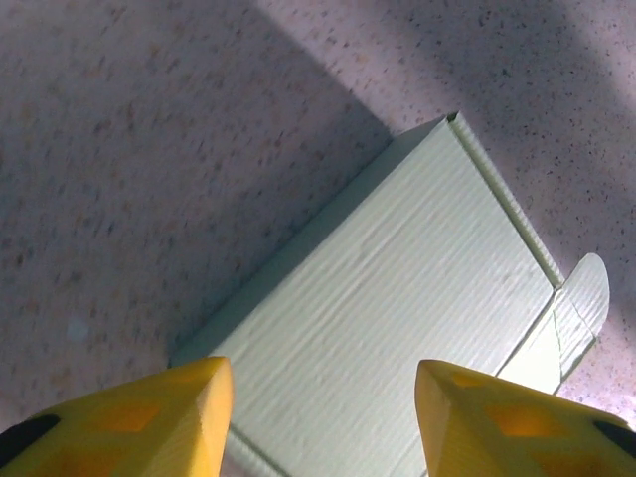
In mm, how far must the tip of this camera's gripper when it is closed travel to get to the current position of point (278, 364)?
42

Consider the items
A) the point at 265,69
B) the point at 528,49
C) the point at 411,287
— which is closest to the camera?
the point at 411,287

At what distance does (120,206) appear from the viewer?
0.151 metres

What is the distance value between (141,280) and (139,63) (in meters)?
0.087

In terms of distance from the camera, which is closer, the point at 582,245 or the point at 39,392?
the point at 39,392

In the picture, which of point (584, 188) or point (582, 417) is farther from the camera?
point (584, 188)

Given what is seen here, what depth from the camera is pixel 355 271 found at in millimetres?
143

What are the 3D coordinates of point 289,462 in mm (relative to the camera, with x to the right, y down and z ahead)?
(-10, 78, 133)

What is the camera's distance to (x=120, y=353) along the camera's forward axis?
0.493 feet

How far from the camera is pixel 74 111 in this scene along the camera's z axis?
5.70 inches

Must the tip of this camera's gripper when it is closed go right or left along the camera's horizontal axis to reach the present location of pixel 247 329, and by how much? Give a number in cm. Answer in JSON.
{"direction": "left", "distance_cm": 2.4}

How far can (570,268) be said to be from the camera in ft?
0.810

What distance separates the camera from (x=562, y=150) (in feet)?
0.805

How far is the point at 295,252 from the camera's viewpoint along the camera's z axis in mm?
153

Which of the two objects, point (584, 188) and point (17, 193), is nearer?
point (17, 193)

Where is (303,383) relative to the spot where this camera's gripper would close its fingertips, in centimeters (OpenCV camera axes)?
(-0.6, 1.7, 4.2)

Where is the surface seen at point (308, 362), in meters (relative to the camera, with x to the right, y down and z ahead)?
(-0.003, 0.044, 0.136)

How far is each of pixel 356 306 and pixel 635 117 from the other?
273 mm

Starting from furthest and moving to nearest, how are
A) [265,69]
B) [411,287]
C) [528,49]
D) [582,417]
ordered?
1. [528,49]
2. [265,69]
3. [411,287]
4. [582,417]

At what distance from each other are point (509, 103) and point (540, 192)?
0.057 meters

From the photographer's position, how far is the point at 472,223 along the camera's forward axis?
0.539 feet

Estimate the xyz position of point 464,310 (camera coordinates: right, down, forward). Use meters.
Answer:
(0.062, 0.031, 0.163)

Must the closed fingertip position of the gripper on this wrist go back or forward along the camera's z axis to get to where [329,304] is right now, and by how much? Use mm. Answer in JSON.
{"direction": "forward", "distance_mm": 46}

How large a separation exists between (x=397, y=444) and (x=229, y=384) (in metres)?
0.091

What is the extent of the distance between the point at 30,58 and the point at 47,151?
0.112 feet

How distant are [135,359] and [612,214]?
0.304 metres

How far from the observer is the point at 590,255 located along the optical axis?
195mm
